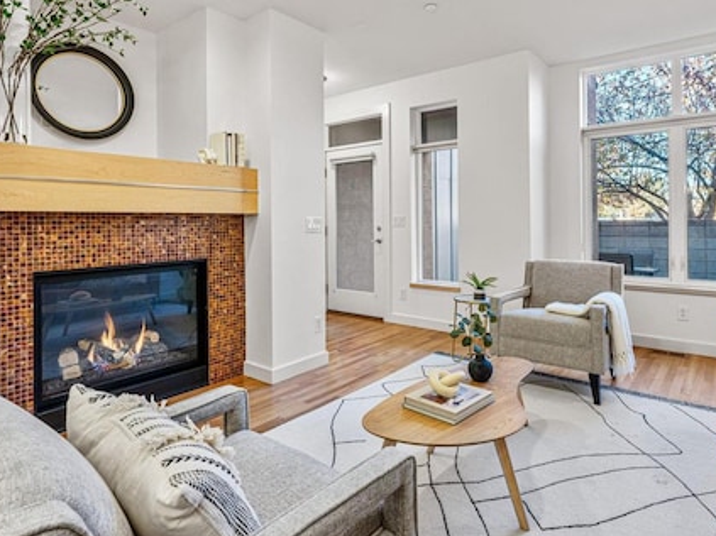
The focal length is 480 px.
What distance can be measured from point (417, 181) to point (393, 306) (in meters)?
1.37

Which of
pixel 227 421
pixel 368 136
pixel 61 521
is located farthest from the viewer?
pixel 368 136

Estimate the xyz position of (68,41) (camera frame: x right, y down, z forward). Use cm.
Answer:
(-160, -126, 269)

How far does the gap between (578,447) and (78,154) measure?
2.90 meters

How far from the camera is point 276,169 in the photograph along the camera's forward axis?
335 cm

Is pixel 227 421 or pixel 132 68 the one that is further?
pixel 132 68

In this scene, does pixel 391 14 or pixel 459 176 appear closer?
pixel 391 14

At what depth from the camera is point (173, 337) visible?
3.27 meters

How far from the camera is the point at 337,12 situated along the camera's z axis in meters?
3.32

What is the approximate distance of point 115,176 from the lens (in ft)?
8.86

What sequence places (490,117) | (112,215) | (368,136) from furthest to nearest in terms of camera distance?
(368,136), (490,117), (112,215)

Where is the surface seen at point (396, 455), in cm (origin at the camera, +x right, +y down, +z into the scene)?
(9, 42, 110)

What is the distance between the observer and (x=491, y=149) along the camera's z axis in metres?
4.33

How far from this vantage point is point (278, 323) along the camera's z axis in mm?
3430

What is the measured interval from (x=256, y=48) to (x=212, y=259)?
4.99ft

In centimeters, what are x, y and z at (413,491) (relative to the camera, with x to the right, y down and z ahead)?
(13, 49, 109)

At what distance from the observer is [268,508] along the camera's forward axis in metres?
1.22

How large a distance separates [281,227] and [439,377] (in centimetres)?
185

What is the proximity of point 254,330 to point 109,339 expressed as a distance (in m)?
0.93

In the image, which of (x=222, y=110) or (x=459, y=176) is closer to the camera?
(x=222, y=110)

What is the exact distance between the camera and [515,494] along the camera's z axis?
1.76 metres

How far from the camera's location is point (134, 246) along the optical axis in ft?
9.78

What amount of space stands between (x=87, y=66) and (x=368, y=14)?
1.91m
